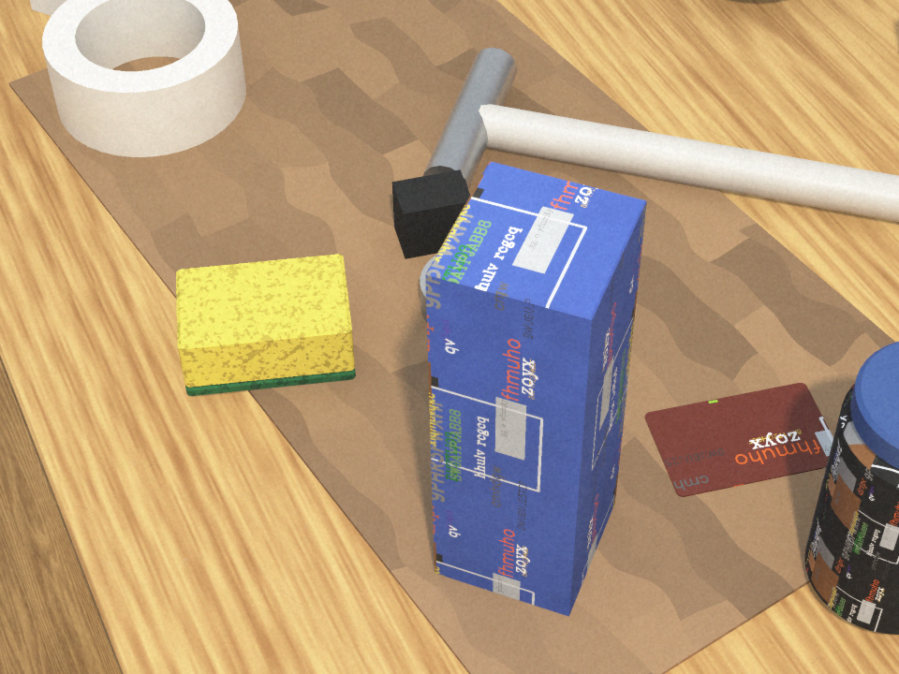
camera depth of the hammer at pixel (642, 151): 927 mm
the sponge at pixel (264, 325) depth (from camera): 817 mm
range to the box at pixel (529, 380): 638 mm
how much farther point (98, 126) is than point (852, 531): 254 mm
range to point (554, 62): 1018 mm
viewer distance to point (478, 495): 705 mm
